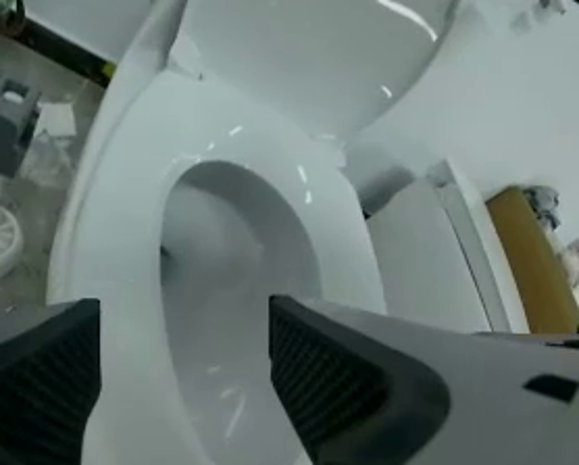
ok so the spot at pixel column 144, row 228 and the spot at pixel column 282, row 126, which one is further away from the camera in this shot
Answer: the spot at pixel column 282, row 126
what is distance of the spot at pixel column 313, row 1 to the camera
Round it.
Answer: 13 inches
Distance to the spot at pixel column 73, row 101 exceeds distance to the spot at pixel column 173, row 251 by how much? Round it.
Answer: 4 inches
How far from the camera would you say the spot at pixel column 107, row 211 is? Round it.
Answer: 8 inches
